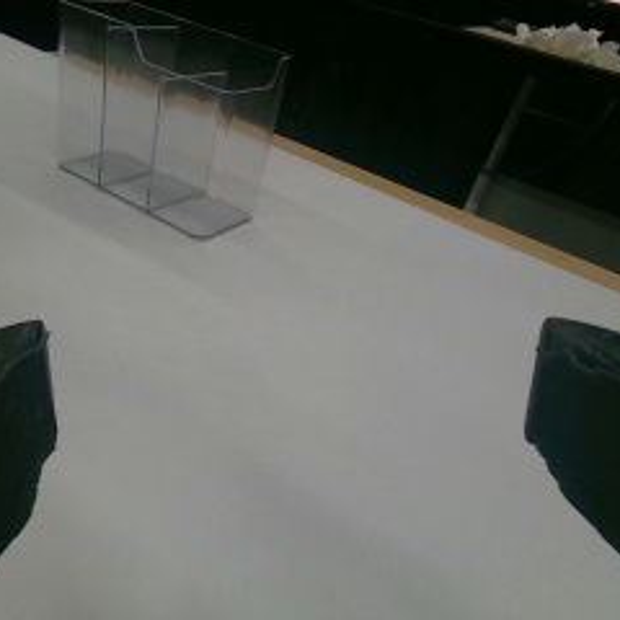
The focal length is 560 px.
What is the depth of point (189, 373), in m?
0.233
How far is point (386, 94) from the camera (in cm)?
161.1
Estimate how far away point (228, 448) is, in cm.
20.4
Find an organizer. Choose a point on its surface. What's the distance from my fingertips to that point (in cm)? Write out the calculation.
Where the fingertips would meet: at (286, 342), depth ≈ 11.2 cm
Organizer: at (171, 86), depth ≈ 29.4 cm
Ahead = object depth - fingertip depth = 29.4 - 11.2 = 18.2 cm
Right of the fingertips ≈ -4.6 cm
Down from the fingertips ≈ -12.4 cm
Straight-line distance = √(ahead² + right² + down²) = √(18.2² + (-4.6)² + (-12.4)²) = 22.5 cm
